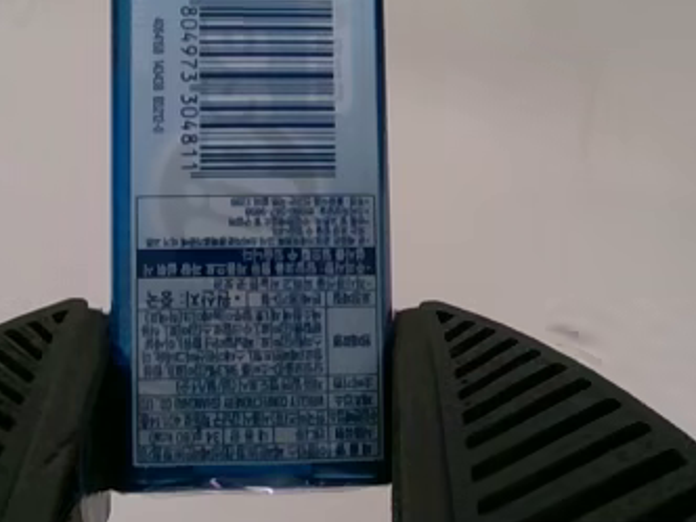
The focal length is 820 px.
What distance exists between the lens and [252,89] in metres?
0.12

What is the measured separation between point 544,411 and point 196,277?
0.05 meters

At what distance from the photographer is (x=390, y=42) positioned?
317 mm

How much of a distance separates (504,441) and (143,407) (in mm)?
51

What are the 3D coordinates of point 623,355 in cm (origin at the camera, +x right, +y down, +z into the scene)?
(11.7, 4.0, 35.2)

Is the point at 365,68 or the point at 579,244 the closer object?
the point at 365,68

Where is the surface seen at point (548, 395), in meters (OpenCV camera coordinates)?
(0.024, 0.016, 0.100)

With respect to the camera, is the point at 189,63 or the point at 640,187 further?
the point at 640,187

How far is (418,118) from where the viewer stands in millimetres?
322

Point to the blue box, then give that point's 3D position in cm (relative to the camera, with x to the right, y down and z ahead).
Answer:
[254, 212], at (-1.3, -0.7, 11.6)

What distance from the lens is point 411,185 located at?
32.1 centimetres

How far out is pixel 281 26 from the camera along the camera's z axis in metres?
0.12

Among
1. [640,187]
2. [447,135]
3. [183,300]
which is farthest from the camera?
[640,187]

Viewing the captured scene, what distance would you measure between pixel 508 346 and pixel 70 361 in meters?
0.06

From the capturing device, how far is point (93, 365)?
0.347 ft

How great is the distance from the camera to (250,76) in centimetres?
11.7

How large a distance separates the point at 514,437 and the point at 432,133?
24.2 centimetres

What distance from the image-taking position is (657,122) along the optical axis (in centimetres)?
35.4
